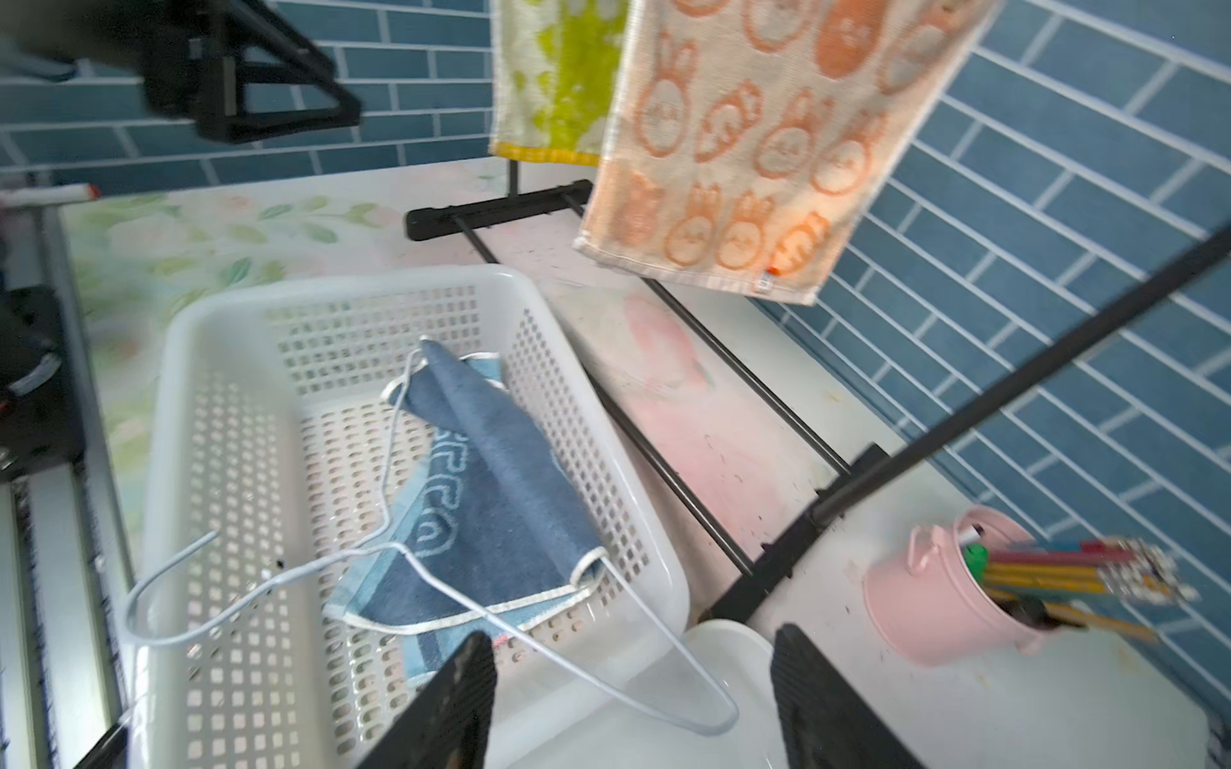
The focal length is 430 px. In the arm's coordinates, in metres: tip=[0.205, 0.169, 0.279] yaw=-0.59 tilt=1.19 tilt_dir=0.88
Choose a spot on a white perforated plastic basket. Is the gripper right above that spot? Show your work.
White perforated plastic basket: at (279, 361)
Going straight down, the gripper lands at: (544, 731)
Gap right in the picture: about -0.253 m
Gap up in the picture: about 0.239 m
Picture right, in the arm's axes = (cos(yaw), sin(yaw)) = (cos(-0.59), sin(-0.59)) = (0.831, -0.556)
Picture up, in the arm's axes = (-sin(yaw), cos(yaw)) = (0.556, 0.831)
Move = gap right * picture right + gap up * picture up = -0.253 * (0.831, -0.556) + 0.239 * (0.556, 0.831) = (-0.077, 0.339) m
New position = tip + move = (0.205, 0.169) + (-0.077, 0.339) = (0.128, 0.508) m
Length of the move = sqrt((-0.077)^2 + 0.339^2) = 0.348 m
Lined up (within 0.02 m)? 0.348 >= 0.02, so no
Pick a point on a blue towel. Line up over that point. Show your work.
Blue towel: at (489, 514)
Going straight down, the gripper lands at: (544, 731)
Gap right in the picture: about -0.055 m
Gap up in the picture: about 0.146 m
Picture right, in the arm's axes = (cos(yaw), sin(yaw)) = (cos(-0.59), sin(-0.59)) = (0.831, -0.556)
Picture up, in the arm's axes = (-sin(yaw), cos(yaw)) = (0.556, 0.831)
Move = gap right * picture right + gap up * picture up = -0.055 * (0.831, -0.556) + 0.146 * (0.556, 0.831) = (0.035, 0.152) m
New position = tip + move = (0.205, 0.169) + (0.035, 0.152) = (0.240, 0.321) m
Length of the move = sqrt(0.035^2 + 0.152^2) = 0.156 m
Already lined up (within 0.02 m)? 0.156 >= 0.02, so no
